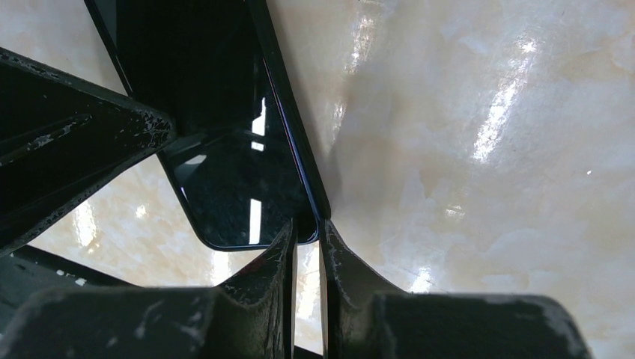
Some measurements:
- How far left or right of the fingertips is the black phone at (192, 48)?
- Left 4.8 centimetres
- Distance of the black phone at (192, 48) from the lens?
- 13.3 centimetres
